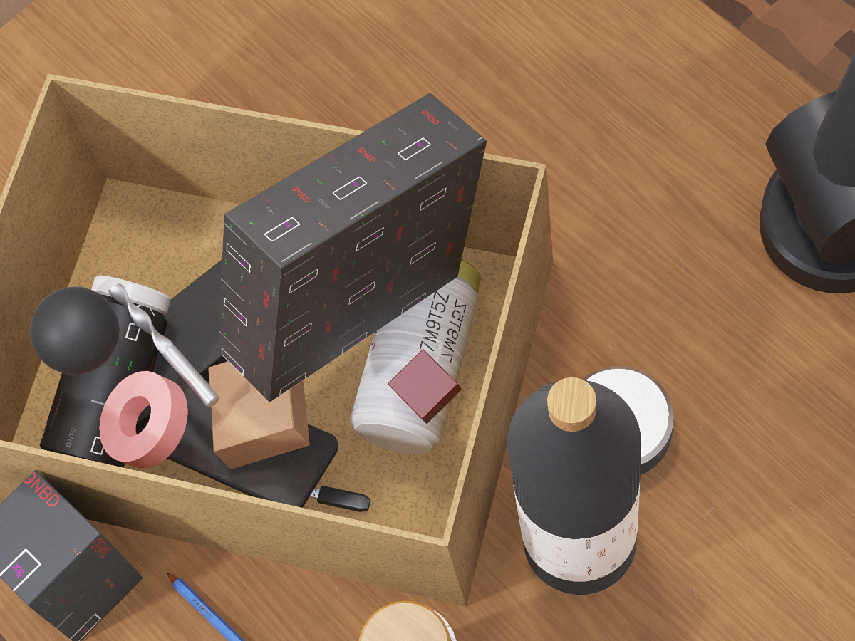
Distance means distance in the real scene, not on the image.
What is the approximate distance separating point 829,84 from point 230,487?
1.176 m

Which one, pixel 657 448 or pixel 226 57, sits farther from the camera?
pixel 226 57

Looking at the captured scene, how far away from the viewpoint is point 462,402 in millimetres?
1422

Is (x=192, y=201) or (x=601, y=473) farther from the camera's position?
(x=192, y=201)

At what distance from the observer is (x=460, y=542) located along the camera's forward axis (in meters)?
1.262

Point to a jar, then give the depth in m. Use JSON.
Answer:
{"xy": [397, 347], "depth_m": 1.368}

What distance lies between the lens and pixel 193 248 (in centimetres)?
150.0

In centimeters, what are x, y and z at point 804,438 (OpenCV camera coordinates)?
(29.6, 9.3, 138.7)

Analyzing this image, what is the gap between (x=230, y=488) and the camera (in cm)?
141.3

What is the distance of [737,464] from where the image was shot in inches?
54.47

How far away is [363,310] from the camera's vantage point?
130.3 centimetres

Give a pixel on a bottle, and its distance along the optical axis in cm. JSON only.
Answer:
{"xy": [576, 483], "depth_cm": 112.9}

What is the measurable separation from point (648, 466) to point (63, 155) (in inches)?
20.93

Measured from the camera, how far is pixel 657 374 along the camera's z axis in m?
1.419

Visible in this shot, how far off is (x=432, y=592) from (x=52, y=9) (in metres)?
0.658

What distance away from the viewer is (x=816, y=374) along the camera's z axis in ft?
4.614

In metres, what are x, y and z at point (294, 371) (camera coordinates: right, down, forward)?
(-0.097, 0.037, 1.289)

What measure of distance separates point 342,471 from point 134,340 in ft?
0.640

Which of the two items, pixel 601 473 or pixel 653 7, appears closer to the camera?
pixel 601 473
